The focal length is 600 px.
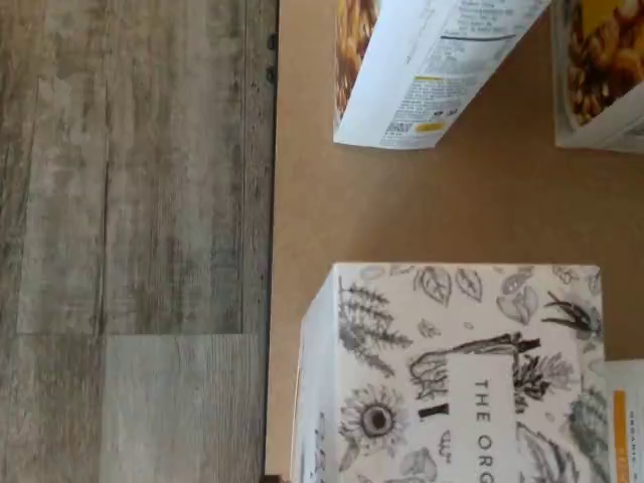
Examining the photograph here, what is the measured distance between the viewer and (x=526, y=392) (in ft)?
0.44

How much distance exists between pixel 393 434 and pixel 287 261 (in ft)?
0.65

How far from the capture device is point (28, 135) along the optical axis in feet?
1.29

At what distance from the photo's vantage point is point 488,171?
0.34 metres

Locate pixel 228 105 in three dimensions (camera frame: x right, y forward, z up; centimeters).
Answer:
(-6.9, 41.3, 10.0)

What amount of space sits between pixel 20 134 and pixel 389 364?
1.146ft

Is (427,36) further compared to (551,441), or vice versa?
(427,36)

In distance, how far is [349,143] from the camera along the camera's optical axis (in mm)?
333

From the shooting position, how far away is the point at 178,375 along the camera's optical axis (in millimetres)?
376

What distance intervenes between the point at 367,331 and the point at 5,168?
0.34m

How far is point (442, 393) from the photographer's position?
0.13 meters

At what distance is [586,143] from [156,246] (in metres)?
0.27

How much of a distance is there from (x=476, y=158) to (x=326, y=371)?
226 millimetres

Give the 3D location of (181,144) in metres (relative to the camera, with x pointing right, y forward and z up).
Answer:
(-0.099, 0.404, 0.072)

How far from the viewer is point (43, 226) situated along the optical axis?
1.258 ft

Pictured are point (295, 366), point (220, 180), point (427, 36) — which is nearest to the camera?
point (427, 36)

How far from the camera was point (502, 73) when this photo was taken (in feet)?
1.16

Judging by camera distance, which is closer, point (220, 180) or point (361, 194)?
point (361, 194)

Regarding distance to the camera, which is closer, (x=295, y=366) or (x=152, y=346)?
(x=295, y=366)

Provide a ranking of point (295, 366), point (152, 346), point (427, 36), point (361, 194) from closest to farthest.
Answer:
point (427, 36), point (295, 366), point (361, 194), point (152, 346)

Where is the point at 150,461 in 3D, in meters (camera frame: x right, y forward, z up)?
(-0.108, 0.365, -0.125)

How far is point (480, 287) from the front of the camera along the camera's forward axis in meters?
0.14

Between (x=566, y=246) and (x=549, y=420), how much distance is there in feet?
0.74
